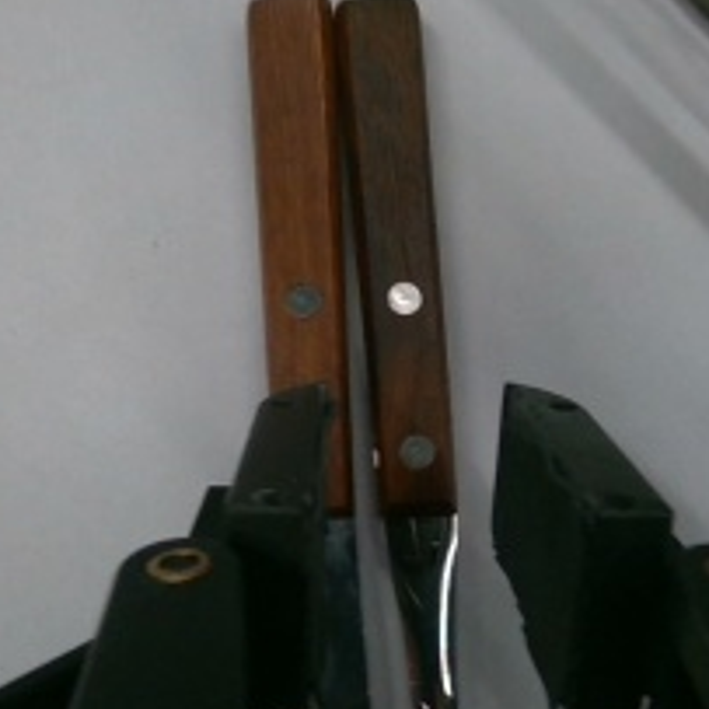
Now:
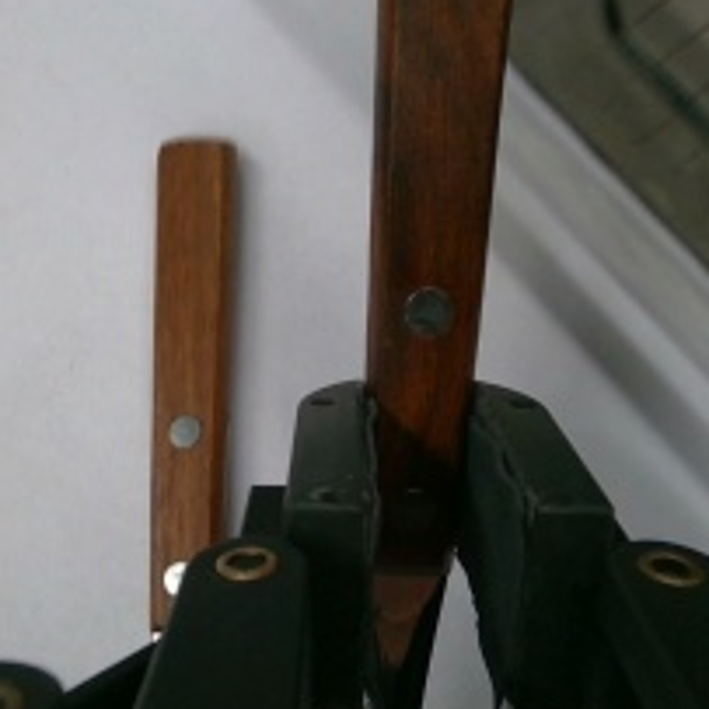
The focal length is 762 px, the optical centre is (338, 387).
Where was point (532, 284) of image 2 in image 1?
[647, 151]
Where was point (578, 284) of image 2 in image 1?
[693, 150]
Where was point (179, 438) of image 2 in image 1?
[296, 309]
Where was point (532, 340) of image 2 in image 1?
[651, 207]
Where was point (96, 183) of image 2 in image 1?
[173, 47]
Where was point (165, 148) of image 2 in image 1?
[255, 5]
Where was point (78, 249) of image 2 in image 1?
[159, 117]
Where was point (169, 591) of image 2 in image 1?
hidden
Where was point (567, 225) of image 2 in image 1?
[678, 91]
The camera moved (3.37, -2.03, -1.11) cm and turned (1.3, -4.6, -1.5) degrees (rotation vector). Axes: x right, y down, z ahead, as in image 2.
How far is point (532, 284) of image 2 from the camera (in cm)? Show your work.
Same point in image 1: (647, 151)
Lens distortion: small
Corrected for the turn = (647, 151) rotated by (-1.3, 4.6, 1.5) degrees = (725, 171)
Disparity in x = 725 − 532 = 193 px
Pixels from centre = 725 − 338 = 387 px
Depth = (focal length × move right − pixels from centre × move ahead) / disparity = (762 × 3.37 − 387 × (-1.11)) / 193 = (2567.94 − (-429.57)) / 193 = 2997.51 / 193 = 15.5 cm
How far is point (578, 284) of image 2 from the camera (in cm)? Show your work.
Same point in image 1: (693, 150)
Lens distortion: small
Corrected for the turn = (693, 150) rotated by (-1.3, 4.6, 1.5) degrees = (774, 170)
Disparity in x = 774 − 578 = 196 px
Pixels from centre = 774 − 338 = 436 px
Depth = (focal length × move right − pixels from centre × move ahead) / disparity = (762 × 3.37 − 436 × (-1.11)) / 196 = (2567.94 − (-483.96)) / 196 = 3051.9 / 196 = 15.6 cm
